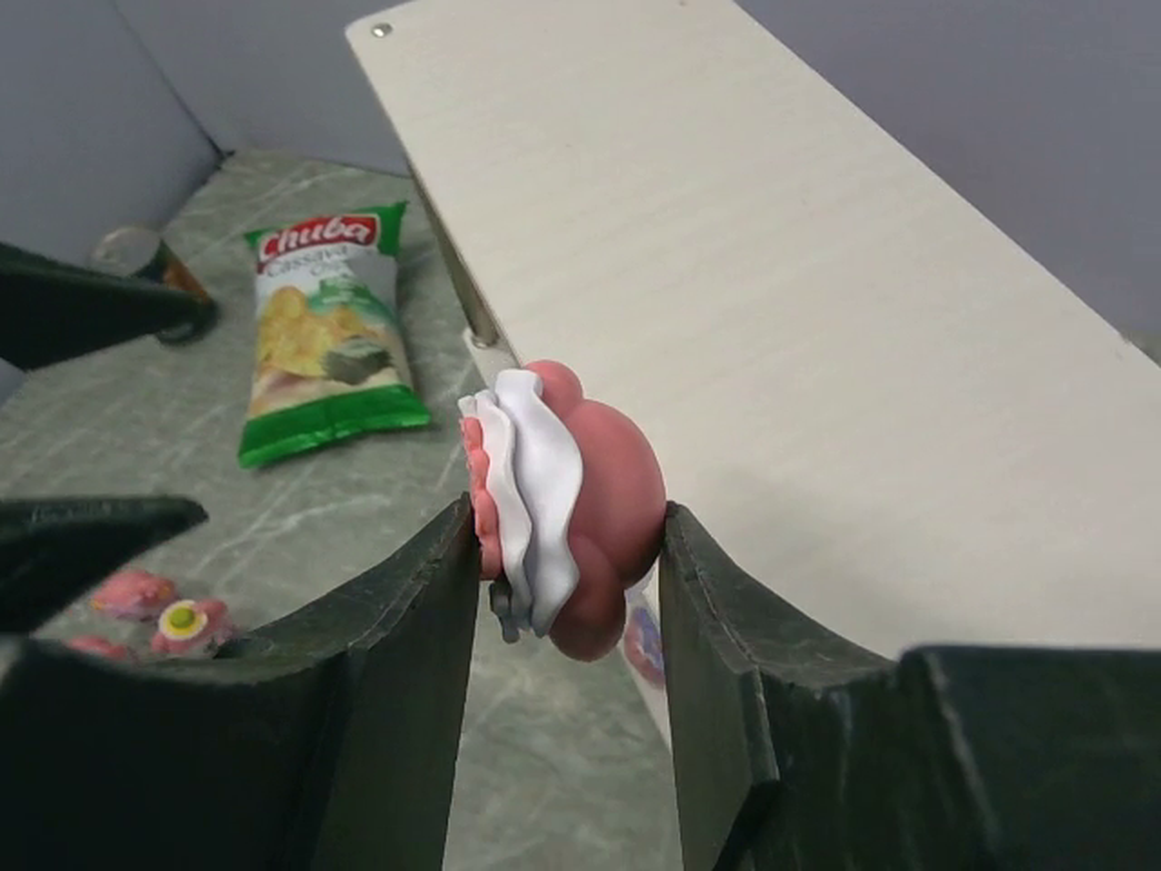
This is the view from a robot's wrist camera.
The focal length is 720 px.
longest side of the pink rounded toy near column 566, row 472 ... 2.3 in.
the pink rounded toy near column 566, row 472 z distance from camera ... 5.0 in.
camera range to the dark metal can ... 27.4 in.
